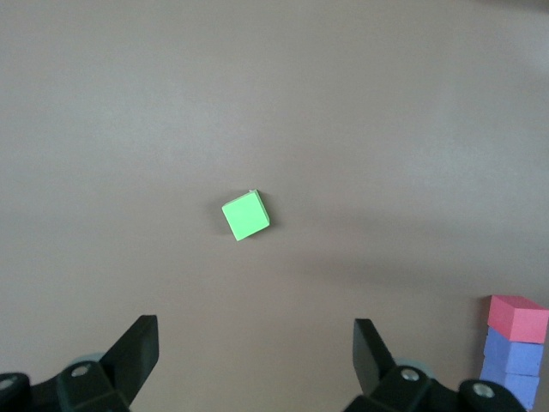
Does the green cube at (246, 215) span less than 4 inches in width? Write 1 for yes and 0 for no.
Answer:
1
the spot where the green cube at (246, 215) is: what camera-relative move (left/right, up/down, forward/back) gets the red block at (515, 317) there? [inches]
Answer:
left by 17.8, up by 6.8, back by 0.7
From what you can see on screen, is the green cube at (246, 215) up or down from the purple block at (517, 358)?
Answer:
up
Relative position in the image: is the green cube at (246, 215) right or left of the purple block at (517, 358)?
Answer:
left
